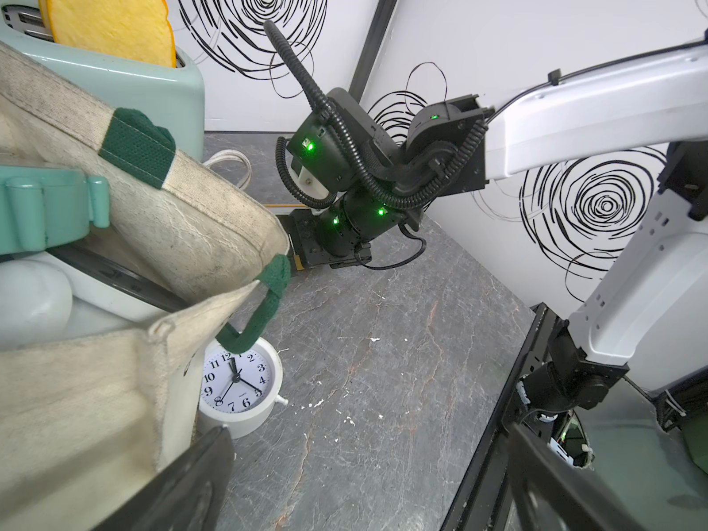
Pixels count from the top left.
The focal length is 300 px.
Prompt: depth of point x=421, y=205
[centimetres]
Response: 25.6 cm

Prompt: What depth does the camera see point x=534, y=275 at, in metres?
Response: 0.694 m

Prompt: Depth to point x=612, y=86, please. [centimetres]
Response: 19.8 cm

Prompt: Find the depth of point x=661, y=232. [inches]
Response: 10.6 in

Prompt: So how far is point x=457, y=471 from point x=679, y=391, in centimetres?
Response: 57.7 cm

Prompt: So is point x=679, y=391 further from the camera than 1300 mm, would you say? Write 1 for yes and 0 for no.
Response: 0

